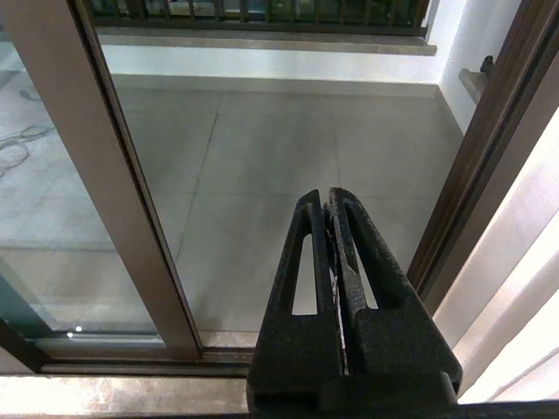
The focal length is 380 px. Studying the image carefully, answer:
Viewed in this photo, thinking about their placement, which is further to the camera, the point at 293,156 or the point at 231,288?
the point at 293,156

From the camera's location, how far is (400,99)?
1.952 metres

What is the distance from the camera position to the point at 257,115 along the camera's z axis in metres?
1.864

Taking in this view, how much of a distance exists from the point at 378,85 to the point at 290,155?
70.1cm

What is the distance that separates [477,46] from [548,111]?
1.399 meters

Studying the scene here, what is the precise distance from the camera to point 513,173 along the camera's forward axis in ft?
1.520

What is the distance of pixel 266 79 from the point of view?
2.041m

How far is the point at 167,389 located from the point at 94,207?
0.613 metres

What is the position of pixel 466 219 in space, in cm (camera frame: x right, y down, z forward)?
(29.1, 1.5, 57.6)

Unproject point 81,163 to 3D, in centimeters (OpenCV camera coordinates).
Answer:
(-29.7, -7.0, 57.8)

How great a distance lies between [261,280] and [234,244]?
18.4cm

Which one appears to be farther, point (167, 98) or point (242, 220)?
point (167, 98)

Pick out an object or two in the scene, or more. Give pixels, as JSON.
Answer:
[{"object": "loose cable", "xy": [4, 151]}]

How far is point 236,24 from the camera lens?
77.63 inches

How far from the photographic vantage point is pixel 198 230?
1416 millimetres

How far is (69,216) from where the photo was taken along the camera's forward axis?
0.725m

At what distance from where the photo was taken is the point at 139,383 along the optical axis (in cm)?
103.7

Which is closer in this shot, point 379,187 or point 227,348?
point 227,348
